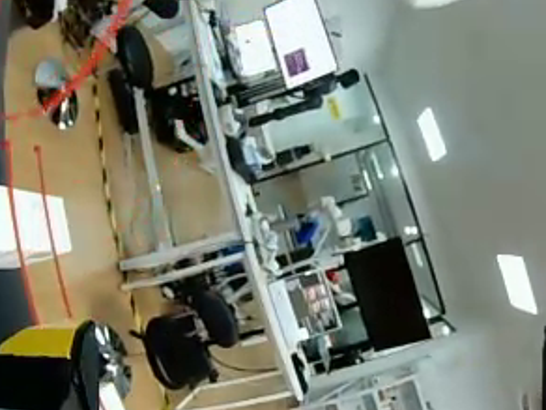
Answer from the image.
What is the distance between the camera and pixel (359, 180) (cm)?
542.4 cm.
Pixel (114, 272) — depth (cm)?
193.9 cm.
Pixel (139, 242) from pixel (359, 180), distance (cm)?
376.4 cm.
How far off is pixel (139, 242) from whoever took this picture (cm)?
230.5 cm.
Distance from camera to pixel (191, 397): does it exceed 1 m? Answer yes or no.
Yes.
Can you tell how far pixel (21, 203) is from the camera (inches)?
13.2 in.
